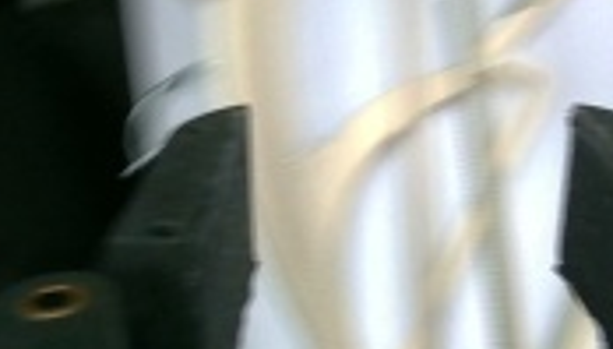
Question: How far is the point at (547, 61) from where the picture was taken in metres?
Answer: 0.325 m

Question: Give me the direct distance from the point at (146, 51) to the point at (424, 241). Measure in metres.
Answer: 0.154 m

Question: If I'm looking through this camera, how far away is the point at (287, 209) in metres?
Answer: 0.315 m

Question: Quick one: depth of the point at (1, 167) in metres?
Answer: 0.354 m

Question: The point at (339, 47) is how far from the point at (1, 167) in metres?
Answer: 0.162 m

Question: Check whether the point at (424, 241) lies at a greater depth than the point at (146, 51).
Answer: No

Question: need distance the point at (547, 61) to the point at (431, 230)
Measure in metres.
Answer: 0.092 m

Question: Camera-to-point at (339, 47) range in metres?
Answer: 0.339 m

